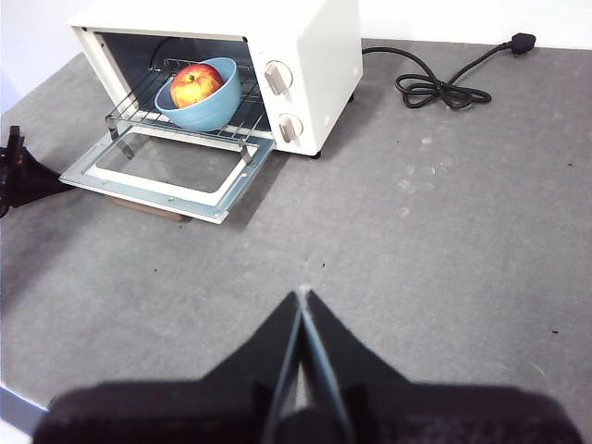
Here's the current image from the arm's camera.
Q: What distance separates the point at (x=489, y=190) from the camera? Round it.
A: That's 0.54 m.
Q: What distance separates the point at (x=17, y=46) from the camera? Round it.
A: That's 0.99 m.
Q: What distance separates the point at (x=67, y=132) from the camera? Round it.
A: That's 0.78 m.
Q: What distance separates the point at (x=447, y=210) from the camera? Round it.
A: That's 0.53 m.
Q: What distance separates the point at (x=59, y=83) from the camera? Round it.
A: That's 0.90 m.
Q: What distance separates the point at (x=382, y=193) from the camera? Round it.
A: That's 0.56 m.
